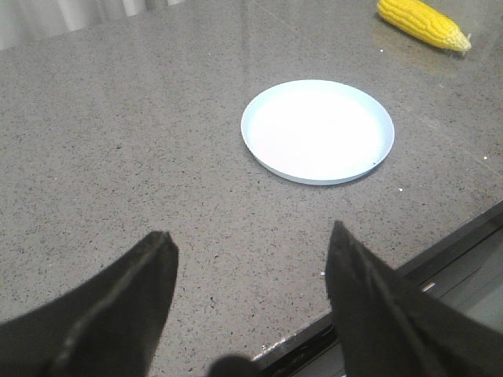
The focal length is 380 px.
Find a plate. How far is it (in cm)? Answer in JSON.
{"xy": [315, 131], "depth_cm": 47.9}
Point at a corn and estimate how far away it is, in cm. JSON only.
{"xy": [411, 16], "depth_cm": 62.3}
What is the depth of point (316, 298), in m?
0.338
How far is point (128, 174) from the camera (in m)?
0.444
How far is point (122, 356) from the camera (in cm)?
8.3
